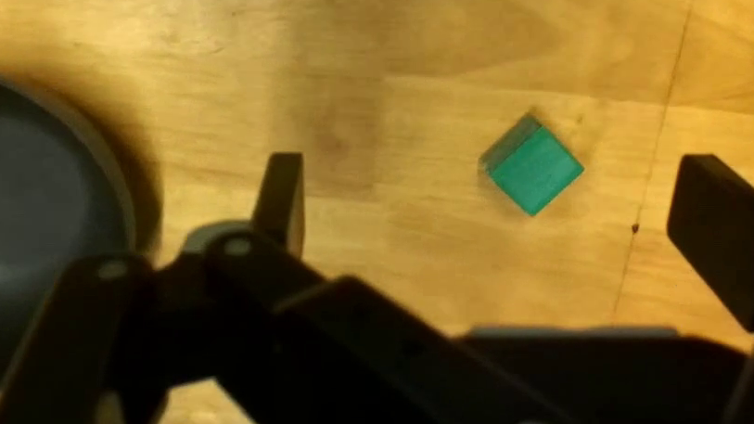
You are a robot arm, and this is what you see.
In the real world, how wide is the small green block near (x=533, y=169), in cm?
4.0
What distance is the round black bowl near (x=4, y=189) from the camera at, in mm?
377
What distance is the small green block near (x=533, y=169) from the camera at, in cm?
34.8
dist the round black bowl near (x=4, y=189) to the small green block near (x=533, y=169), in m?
0.288
